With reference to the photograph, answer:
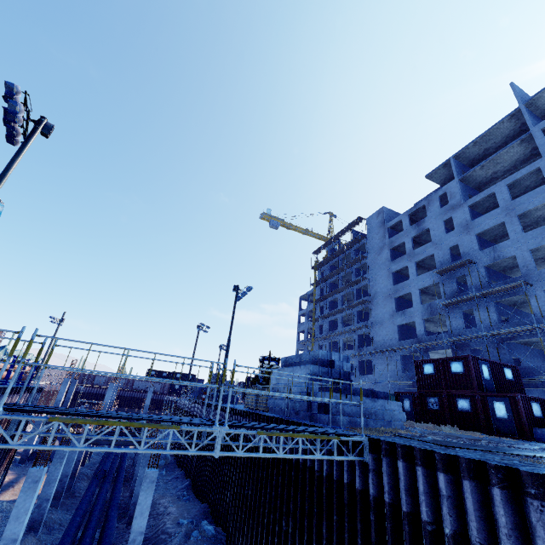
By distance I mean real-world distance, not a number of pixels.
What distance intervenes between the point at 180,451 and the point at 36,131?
1497 cm

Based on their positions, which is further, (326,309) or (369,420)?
(326,309)

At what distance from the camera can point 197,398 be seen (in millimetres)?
31969

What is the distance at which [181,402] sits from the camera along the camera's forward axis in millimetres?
36938

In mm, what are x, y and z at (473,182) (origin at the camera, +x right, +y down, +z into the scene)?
(25551, -11446, 34719)

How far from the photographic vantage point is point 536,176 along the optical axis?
92.5ft

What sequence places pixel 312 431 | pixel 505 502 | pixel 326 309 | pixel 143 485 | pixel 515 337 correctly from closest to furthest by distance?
pixel 505 502
pixel 312 431
pixel 143 485
pixel 515 337
pixel 326 309

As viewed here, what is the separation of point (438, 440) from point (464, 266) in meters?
28.7

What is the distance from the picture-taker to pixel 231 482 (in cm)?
1491

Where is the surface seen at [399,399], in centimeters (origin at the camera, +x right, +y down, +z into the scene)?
(1156, 1156, 2475)

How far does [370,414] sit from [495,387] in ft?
53.0

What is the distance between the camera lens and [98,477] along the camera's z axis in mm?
21156

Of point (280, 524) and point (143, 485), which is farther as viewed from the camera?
point (143, 485)

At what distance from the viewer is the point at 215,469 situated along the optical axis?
17.8 meters

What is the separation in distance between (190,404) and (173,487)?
31.2ft

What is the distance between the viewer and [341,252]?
53.4 metres

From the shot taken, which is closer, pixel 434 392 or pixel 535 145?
pixel 434 392

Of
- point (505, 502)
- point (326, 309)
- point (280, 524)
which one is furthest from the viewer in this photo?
point (326, 309)

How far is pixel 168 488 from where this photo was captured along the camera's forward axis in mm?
22578

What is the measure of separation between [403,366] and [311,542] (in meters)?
31.8

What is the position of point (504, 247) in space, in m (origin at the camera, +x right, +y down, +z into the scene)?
(23.39, -2.53, 27.47)

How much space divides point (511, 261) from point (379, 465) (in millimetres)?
31587

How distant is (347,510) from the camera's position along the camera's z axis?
7.29 m
